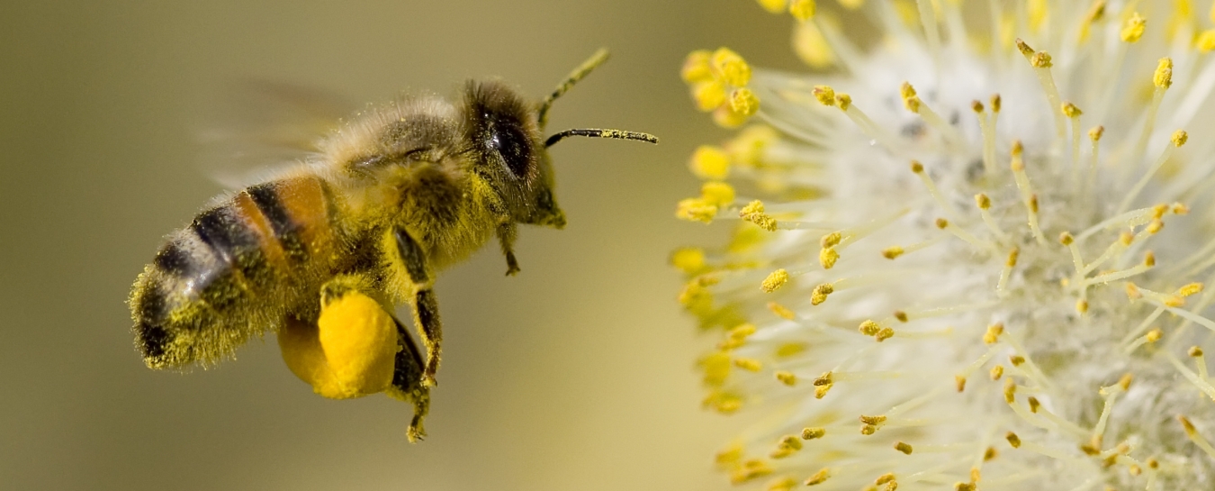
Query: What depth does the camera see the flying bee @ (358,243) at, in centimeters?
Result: 5.0 centimeters.
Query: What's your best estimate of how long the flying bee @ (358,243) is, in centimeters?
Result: 1.5 centimeters.
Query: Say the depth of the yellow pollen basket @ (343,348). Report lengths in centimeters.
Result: 4.9 centimeters.
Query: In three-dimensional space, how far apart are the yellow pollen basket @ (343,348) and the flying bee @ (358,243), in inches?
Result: 0.1 inches.
